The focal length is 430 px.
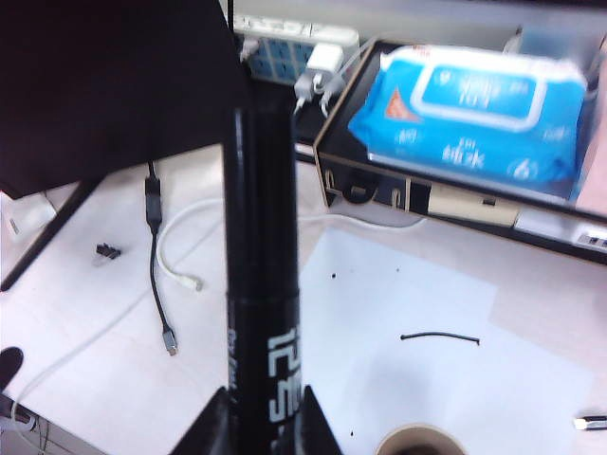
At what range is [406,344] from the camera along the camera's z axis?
0.458 metres

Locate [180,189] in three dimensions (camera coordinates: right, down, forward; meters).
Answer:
(-0.186, -0.054, 0.627)

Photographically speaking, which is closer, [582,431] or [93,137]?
[582,431]

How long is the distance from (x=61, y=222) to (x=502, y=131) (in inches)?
22.96

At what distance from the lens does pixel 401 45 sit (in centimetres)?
54.0

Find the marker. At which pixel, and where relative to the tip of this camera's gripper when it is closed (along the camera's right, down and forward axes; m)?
[264, 284], offset (0.000, -0.026, -0.012)

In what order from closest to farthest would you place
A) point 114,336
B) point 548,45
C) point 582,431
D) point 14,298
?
point 582,431 < point 548,45 < point 114,336 < point 14,298

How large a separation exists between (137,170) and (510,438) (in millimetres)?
589

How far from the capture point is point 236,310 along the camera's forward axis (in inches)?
3.35

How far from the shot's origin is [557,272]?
475 mm

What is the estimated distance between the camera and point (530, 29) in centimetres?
43.4

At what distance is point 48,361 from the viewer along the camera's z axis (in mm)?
511

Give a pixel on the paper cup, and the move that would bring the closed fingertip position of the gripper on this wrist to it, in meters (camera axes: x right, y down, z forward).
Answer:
[417, 441], offset (0.096, 0.135, 0.250)

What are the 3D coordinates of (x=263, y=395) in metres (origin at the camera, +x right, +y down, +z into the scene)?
(-0.009, 0.034, 0.087)

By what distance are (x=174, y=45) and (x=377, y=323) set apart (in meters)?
0.371

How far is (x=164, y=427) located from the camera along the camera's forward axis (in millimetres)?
450

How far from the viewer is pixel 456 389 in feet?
1.402

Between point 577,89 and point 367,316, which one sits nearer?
point 577,89

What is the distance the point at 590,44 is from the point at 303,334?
411 millimetres
